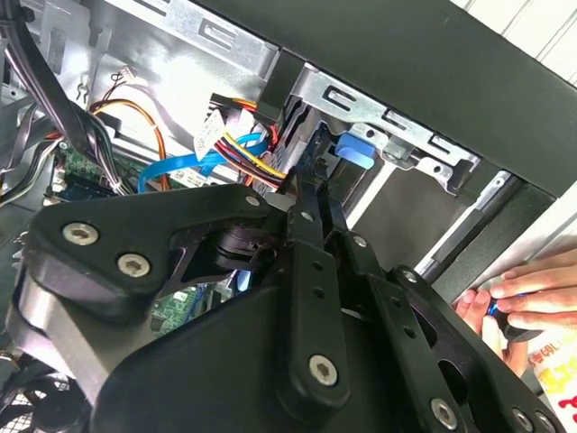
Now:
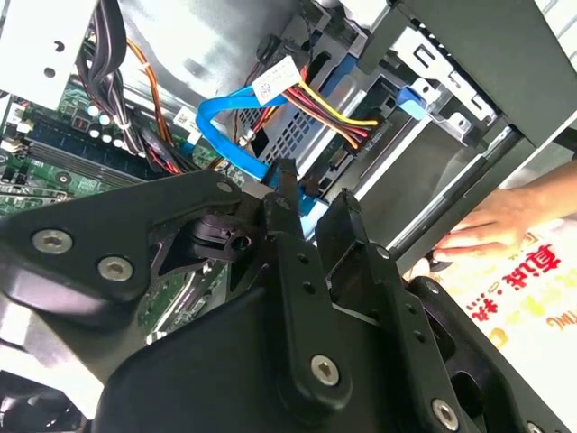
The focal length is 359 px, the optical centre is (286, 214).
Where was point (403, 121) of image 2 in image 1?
[359, 171]
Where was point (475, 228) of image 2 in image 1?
[564, 290]
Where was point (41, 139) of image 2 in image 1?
[69, 197]
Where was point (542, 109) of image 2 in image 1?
[545, 146]
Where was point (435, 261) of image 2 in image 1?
[510, 328]
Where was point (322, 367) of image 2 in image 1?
on the gripper
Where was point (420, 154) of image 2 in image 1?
[423, 205]
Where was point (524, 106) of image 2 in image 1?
[512, 145]
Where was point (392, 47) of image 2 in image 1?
[293, 92]
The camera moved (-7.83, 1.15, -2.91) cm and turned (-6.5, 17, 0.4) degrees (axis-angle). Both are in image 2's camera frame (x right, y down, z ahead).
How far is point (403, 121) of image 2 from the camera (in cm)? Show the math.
Match in image 1: (359, 171)
Lens distortion: small
Without the rotation = (359, 171) rotated by (6.5, -17, -0.4) degrees = (251, 130)
Shift in x = 251 − 403 = -152 px
Pixels from centre = 251 − 286 = -35 px
Depth = (focal length × move right − pixels from centre × move ahead) ÷ shift = (359 × (-7.83) − (-35) × (-2.91)) ÷ (-152) = (-2810.97 − 101.85) ÷ (-152) = -2912.82 ÷ (-152) = 19.2 cm
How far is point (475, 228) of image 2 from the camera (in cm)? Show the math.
Match in image 1: (564, 290)
Lens distortion: small
Without the rotation = (564, 290) rotated by (6.5, -17, -0.4) degrees = (420, 238)
Shift in x = 420 − 475 = -55 px
Pixels from centre = 420 − 286 = 134 px
Depth = (focal length × move right − pixels from centre × move ahead) ÷ shift = (359 × (-7.83) − 134 × (-2.91)) ÷ (-55) = (-2810.97 − (-389.94)) ÷ (-55) = -2421.03 ÷ (-55) = 44.0 cm
